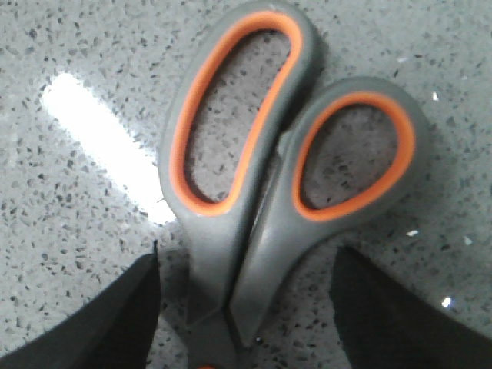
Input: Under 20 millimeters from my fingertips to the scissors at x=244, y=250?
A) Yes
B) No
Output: A
